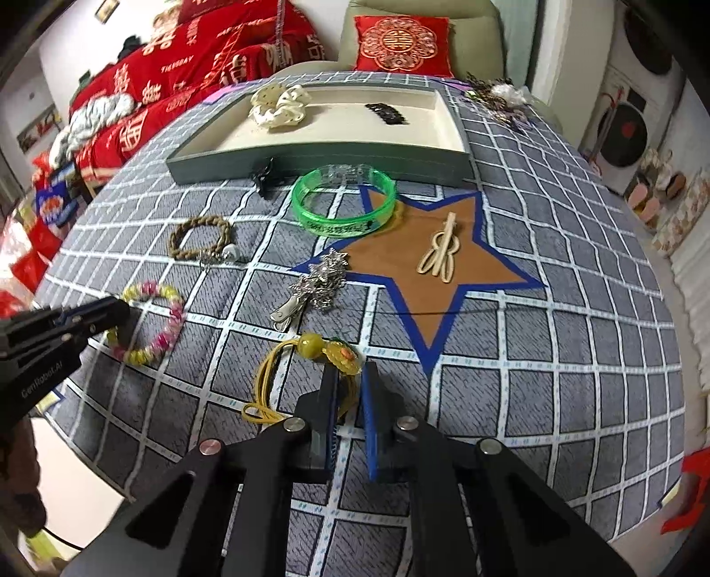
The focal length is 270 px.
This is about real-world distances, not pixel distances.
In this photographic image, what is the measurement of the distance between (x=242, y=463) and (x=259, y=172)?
0.724ft

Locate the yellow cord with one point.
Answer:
(266, 382)

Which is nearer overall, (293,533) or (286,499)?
(286,499)

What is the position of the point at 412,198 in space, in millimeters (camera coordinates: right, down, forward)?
(50, -82, 198)

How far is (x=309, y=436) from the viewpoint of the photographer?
0.07 meters

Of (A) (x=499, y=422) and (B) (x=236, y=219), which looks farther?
(B) (x=236, y=219)

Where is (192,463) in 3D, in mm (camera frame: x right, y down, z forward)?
(-42, 43, 55)

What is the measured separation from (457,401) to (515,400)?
3.5 centimetres

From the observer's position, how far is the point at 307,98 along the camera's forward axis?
28.6 centimetres

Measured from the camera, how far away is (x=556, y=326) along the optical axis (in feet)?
0.45

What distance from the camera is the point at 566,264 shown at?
0.16m

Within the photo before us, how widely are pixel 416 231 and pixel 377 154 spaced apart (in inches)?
2.86

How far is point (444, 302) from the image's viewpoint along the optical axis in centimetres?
15.1

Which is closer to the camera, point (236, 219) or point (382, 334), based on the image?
point (382, 334)

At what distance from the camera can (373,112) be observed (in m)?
0.29

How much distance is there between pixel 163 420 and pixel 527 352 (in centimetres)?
21.6

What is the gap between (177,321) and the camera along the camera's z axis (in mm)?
152

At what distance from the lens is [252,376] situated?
5.29 inches
